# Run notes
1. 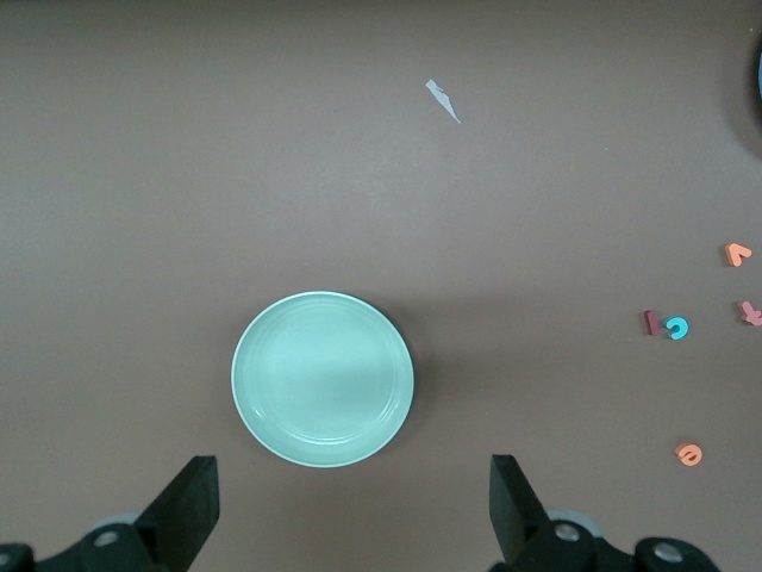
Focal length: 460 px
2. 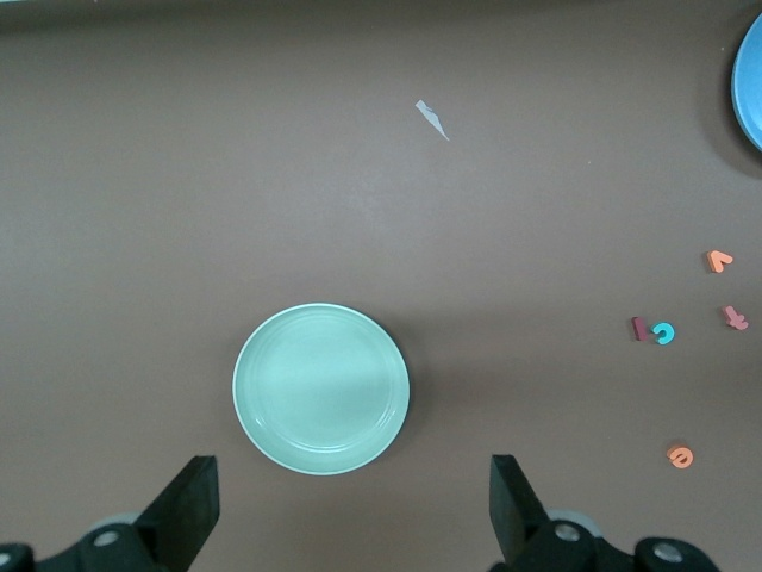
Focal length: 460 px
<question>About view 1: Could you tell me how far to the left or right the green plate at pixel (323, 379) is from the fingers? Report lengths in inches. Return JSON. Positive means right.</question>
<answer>{"right_in": -2.3}</answer>
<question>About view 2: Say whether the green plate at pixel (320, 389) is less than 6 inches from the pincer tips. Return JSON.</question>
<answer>{"answer": false}</answer>
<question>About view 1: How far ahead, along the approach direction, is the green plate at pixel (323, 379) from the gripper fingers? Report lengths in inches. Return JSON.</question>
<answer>{"answer_in": 13.7}</answer>
